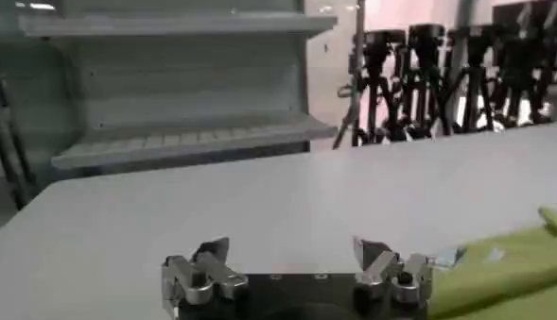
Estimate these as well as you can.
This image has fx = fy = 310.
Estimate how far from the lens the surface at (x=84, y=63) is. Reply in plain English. Measured from the camera, the surface at (x=84, y=63) is 114.8 centimeters away.
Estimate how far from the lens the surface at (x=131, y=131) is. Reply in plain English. Measured from the camera, the surface at (x=131, y=131) is 114.5 centimeters away.
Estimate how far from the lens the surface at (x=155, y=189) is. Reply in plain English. Measured from the camera, the surface at (x=155, y=189) is 49.1 centimeters away.
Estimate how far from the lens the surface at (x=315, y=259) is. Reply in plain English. Measured from the camera, the surface at (x=315, y=259) is 30.7 centimeters away.
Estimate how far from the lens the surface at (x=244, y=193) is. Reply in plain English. Measured from the camera, the surface at (x=244, y=193) is 46.7 centimeters away.
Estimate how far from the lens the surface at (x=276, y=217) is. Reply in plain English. Measured from the camera, the surface at (x=276, y=217) is 39.0 centimeters away.
